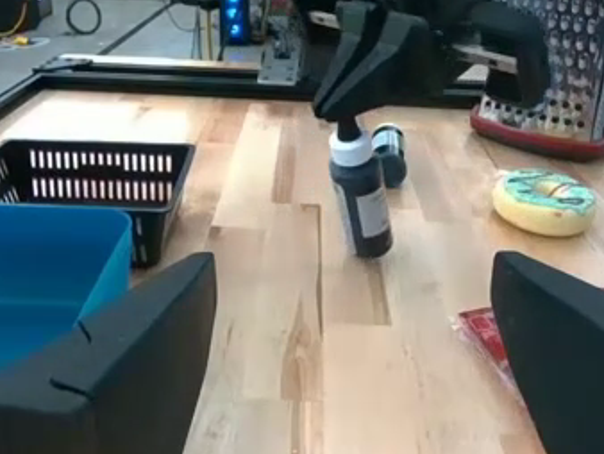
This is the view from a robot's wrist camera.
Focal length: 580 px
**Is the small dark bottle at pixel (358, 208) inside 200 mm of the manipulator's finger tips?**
no

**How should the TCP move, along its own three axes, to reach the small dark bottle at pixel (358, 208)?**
25 mm to the right; 101 mm down; 264 mm forward

